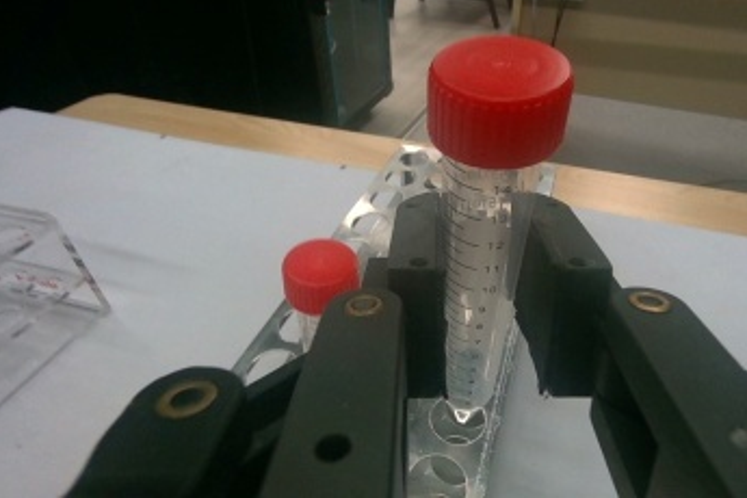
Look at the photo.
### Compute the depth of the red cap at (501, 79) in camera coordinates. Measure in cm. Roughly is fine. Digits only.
6

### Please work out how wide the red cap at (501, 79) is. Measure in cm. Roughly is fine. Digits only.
2

